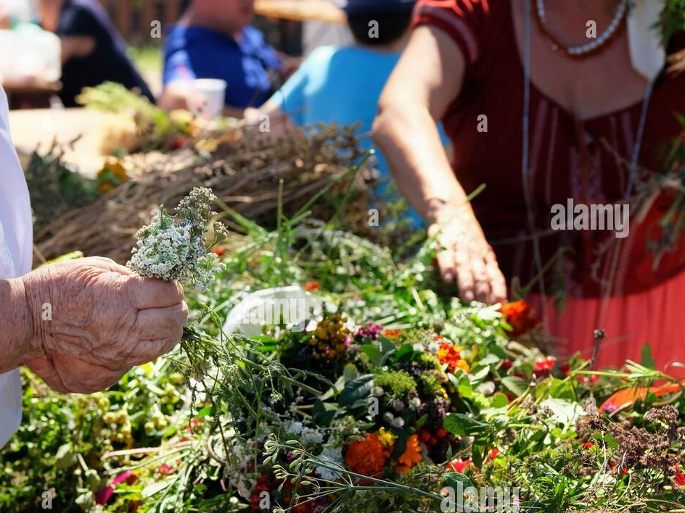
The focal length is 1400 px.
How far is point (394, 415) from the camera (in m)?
1.73
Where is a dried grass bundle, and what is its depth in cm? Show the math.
Position in the image: (228, 180)
Endpoints: (36, 231), (365, 154)
Apparent span = √((365 − 36)² + (231 − 154)²) = 338 px
Real span ≈ 57.8 cm
Depth = focal length × real span / apparent span = 1400 × 57.8 / 338 = 239.4 cm
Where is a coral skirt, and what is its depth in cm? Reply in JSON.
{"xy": [636, 324], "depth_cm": 237.1}
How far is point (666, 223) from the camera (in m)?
2.31
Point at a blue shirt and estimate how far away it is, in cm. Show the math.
Position in the image: (341, 93)
Endpoints: (302, 65), (447, 143)
Apparent span = √((447 − 302)² + (143 − 65)²) = 165 px
Real span ≈ 35.6 cm
Depth = focal length × real span / apparent span = 1400 × 35.6 / 165 = 302.1 cm
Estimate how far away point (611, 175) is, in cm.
229.9
